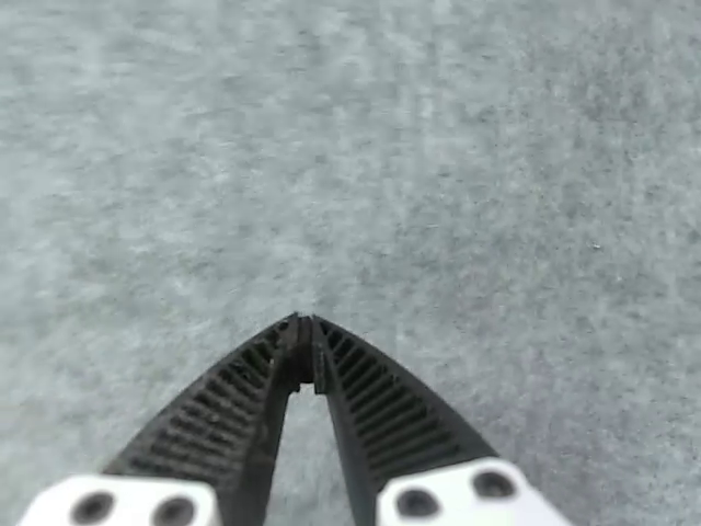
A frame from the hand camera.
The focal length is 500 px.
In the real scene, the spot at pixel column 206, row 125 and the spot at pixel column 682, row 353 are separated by 7.5 inches, point to point.
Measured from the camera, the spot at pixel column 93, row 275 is 6.9 inches away.
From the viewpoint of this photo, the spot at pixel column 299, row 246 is 6.9 inches away.
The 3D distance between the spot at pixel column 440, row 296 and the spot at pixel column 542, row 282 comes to 1.5 inches.
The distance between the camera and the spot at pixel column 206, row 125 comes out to 6.8 inches.
